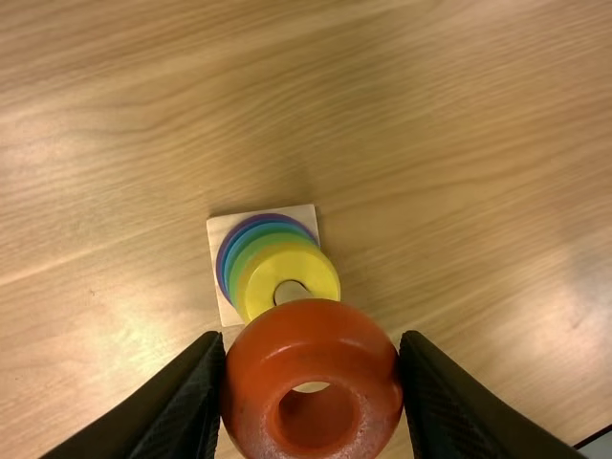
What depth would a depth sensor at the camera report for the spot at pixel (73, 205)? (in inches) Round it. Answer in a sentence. I'd say 11 in.
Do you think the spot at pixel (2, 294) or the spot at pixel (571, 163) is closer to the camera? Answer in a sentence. Pretty sure it's the spot at pixel (2, 294).
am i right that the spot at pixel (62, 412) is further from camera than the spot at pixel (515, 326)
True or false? false
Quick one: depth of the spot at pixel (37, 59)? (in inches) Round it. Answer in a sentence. The depth is 11 in.
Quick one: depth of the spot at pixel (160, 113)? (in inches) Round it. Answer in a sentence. It's 11 in away.
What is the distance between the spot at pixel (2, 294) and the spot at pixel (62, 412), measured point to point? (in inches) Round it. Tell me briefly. Roughly 4 in in a straight line.
